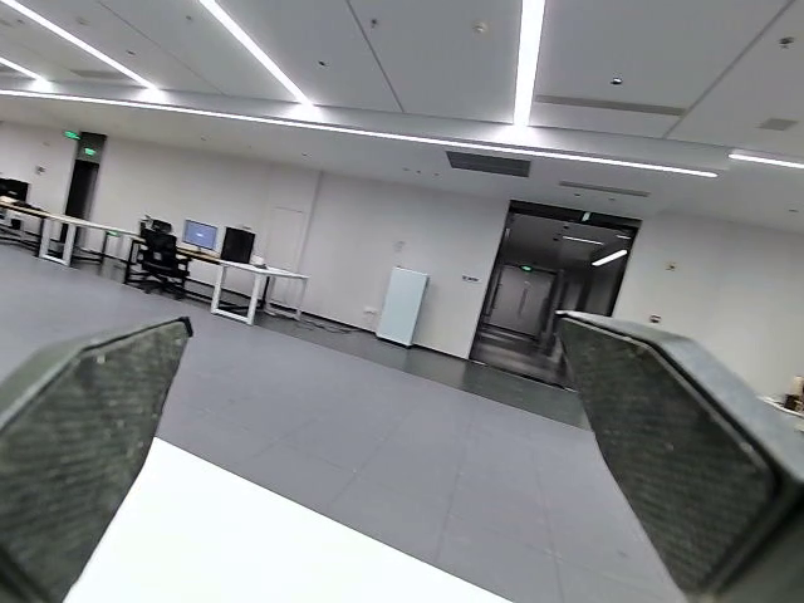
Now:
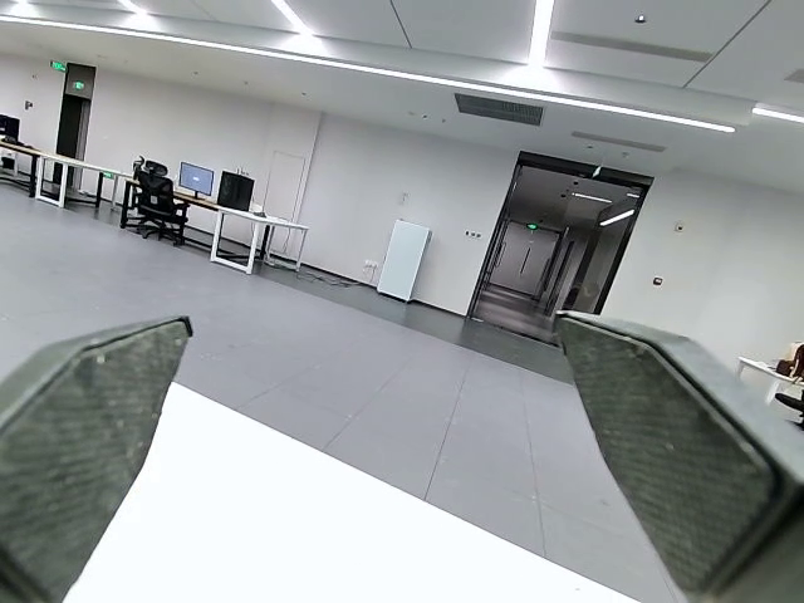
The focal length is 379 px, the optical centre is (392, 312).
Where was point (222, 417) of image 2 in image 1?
[234, 488]
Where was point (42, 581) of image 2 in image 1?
on the gripper
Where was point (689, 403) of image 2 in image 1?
on the gripper
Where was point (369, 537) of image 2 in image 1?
out of view
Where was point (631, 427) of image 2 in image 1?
on the gripper
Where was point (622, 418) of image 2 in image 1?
on the gripper
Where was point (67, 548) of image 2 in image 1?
on the gripper
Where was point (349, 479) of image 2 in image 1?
[365, 552]
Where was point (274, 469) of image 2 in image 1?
[288, 544]
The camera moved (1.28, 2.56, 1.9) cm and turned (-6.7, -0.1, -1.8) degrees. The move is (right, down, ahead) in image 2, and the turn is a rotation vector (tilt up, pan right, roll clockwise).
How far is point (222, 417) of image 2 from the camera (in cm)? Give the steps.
Same point in image 1: (234, 488)
Lens distortion: small
With the camera's turn undone = (234, 488) rotated by (6.7, 0.1, 1.8) degrees = (237, 432)
Parallax in x = 237 - 222 = 15 px
Pixels from centre = 237 - 392 = -155 px
Depth = (focal length * move right - pixels from centre * move ahead) / parallax = (379 * 1.28 - (-155) * 1.9) / 15 = (485.12 - (-294.5)) / 15 = 779.62 / 15 = 52.0 cm
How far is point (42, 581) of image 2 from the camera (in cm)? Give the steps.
Same point in image 1: it moves with the camera, so can't triangulate
Depth: about 5.3 cm
